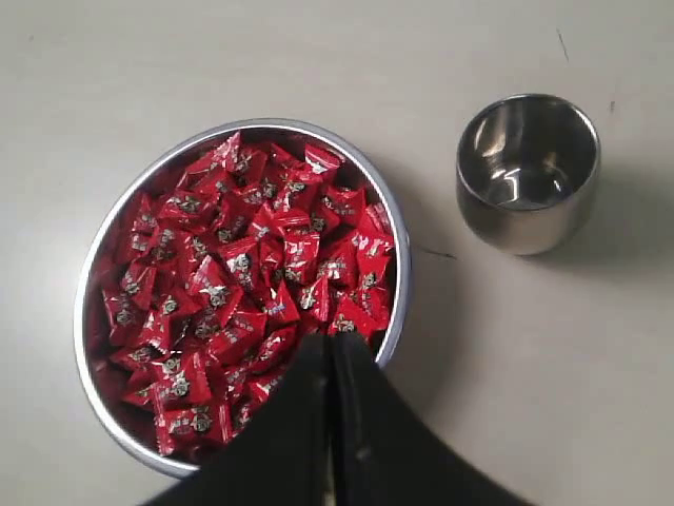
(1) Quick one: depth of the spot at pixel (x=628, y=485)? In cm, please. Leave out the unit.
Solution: 26.4
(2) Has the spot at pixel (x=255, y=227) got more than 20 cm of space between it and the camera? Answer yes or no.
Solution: Yes
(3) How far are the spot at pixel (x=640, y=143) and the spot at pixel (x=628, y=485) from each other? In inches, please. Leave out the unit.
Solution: 7.6
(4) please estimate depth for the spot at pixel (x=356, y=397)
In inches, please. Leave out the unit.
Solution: 3.4
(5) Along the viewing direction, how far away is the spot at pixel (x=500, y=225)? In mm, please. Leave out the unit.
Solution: 267
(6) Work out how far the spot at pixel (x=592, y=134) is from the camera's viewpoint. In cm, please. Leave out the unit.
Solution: 25.2
